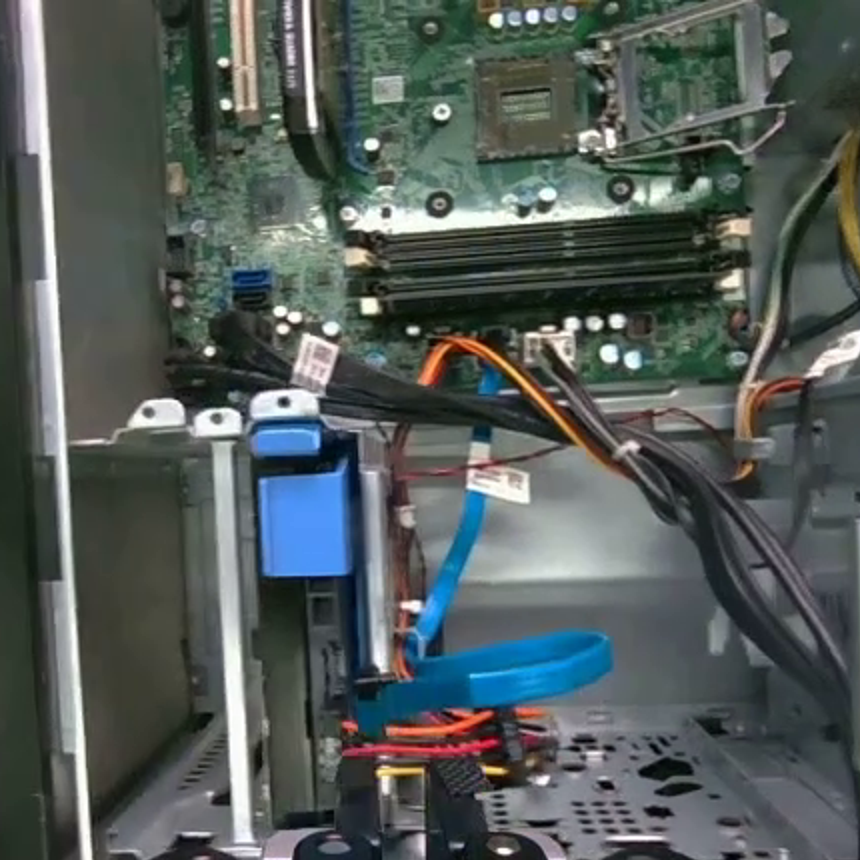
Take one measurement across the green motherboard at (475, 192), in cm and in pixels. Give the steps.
Physical size ≈ 24.5 cm
Endpoints: (169, 192), (745, 192)
Apparent size = 745 − 169 = 576 px
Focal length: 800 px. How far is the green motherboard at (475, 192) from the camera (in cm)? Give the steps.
Distance from the camera = focal length × physical size / apparent size = 800 × 24.5 / 576 = 34.0 cm
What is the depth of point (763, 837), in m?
0.242
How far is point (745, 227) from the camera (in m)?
0.308
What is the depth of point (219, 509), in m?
0.210
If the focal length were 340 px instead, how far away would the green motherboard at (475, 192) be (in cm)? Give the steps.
Distance from the camera = focal length × physical size / apparent size = 340 × 24.5 / 576 = 14.5 cm
